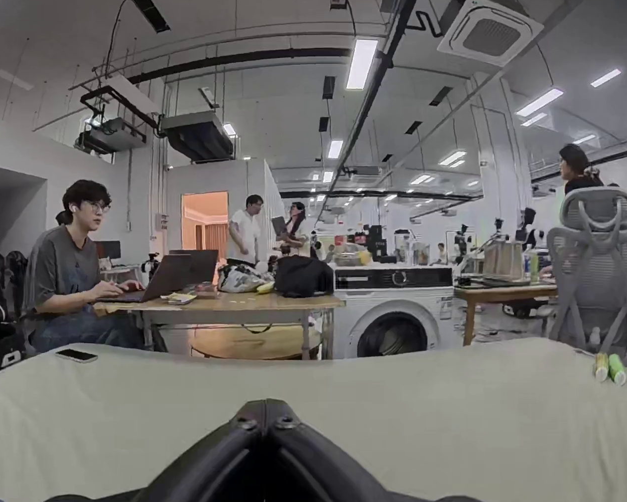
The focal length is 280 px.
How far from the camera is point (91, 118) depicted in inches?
151.09

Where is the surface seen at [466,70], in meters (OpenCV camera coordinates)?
(3.805, -4.278, 5.381)

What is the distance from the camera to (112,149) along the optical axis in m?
4.781

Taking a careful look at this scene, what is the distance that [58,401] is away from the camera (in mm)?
392

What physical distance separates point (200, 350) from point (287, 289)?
599 millimetres

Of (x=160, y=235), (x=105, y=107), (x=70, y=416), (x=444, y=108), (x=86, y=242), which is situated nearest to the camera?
(x=70, y=416)

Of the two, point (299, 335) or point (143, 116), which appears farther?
point (143, 116)

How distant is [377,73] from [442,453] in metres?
4.679

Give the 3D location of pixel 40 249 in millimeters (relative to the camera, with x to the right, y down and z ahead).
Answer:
(-1169, -41, 834)

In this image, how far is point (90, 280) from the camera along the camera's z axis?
1.042 meters

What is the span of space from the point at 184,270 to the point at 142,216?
5.070 metres

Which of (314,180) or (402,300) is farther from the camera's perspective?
(314,180)

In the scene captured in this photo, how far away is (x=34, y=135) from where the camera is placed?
2704 mm

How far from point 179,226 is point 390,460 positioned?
637.7 centimetres

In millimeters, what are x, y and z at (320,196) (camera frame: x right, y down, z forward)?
(242, -1589, 8265)

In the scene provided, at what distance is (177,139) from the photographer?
4.745 m

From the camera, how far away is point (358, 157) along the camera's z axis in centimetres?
862.1

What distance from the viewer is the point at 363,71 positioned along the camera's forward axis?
3.509m

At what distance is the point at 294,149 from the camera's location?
8.067 meters

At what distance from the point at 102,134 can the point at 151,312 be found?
503.0cm

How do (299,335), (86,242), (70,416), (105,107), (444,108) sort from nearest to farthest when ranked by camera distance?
(70,416) → (86,242) → (299,335) → (105,107) → (444,108)

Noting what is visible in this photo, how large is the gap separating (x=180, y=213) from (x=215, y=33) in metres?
3.876
